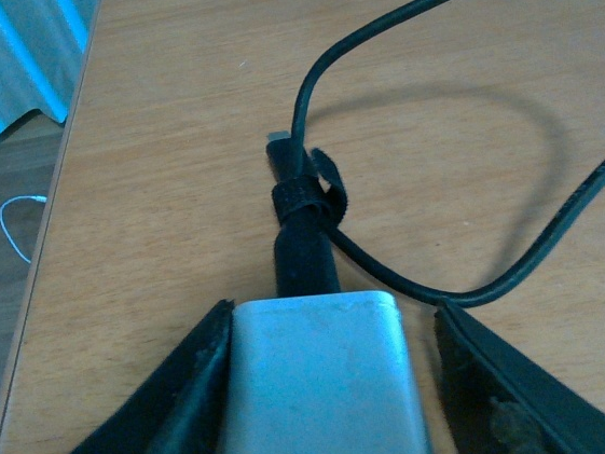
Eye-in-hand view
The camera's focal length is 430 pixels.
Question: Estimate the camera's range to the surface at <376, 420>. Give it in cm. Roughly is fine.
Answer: Approx. 8 centimeters

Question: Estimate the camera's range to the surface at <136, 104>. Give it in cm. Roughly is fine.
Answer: Approx. 20 centimeters

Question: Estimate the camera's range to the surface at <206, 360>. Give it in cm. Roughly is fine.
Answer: Approx. 8 centimeters

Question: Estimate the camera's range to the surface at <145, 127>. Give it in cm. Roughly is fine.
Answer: Approx. 18 centimeters

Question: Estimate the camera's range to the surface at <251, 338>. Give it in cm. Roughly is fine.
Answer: Approx. 9 centimeters

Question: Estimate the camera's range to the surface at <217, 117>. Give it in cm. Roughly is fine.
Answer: Approx. 18 centimeters

